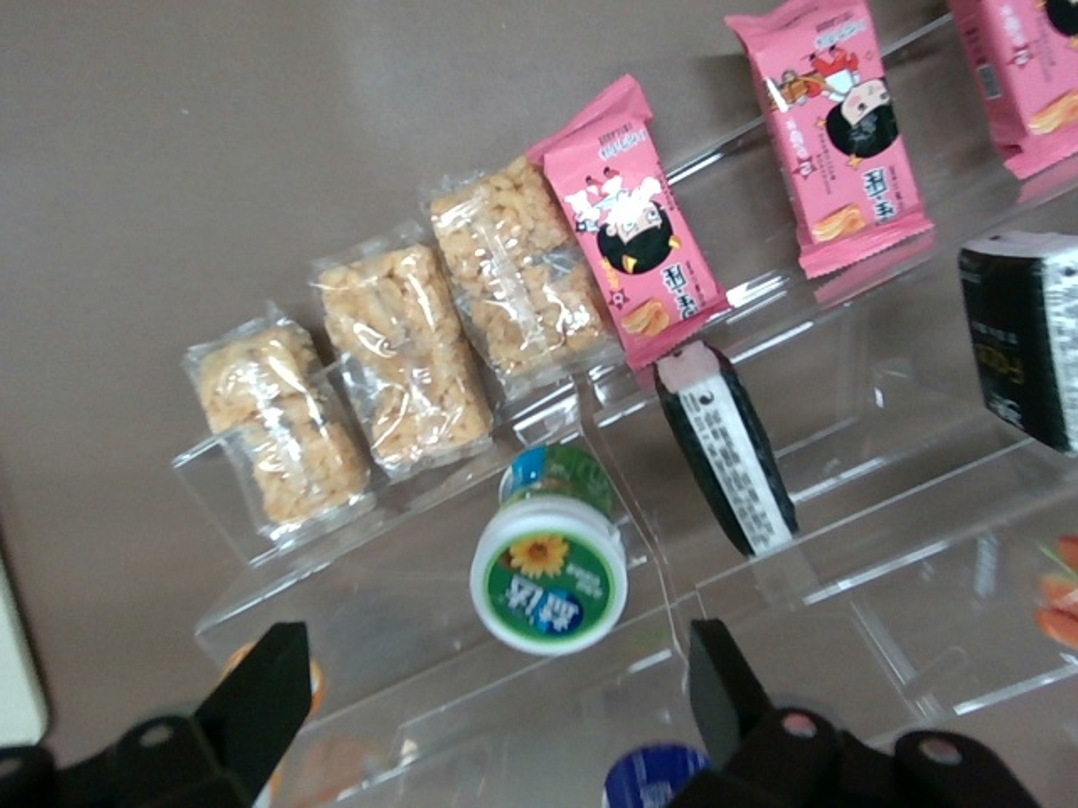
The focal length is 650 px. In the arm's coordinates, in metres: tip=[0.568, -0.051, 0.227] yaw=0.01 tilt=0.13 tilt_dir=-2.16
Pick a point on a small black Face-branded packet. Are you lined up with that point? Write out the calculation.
Small black Face-branded packet: at (1019, 276)
Going straight down, the gripper lands at: (536, 504)
Gap right in the image: about 0.170 m
Gap up in the image: about 0.074 m
Image right, in the arm's axes = (cos(yaw), sin(yaw)) = (cos(0.01), sin(0.01)) = (1.000, 0.010)
Image up, in the arm's axes = (-sin(yaw), cos(yaw)) = (-0.010, 1.000)
Move = gap right * image right + gap up * image up = 0.170 * (1.000, 0.010) + 0.074 * (-0.010, 1.000) = (0.169, 0.076) m
New position = tip + move = (0.568, -0.051) + (0.169, 0.076) = (0.737, 0.025) m
Length of the move = sqrt(0.169^2 + 0.076^2) = 0.185 m
Lined up (within 0.02 m)? 0.185 >= 0.02, so no
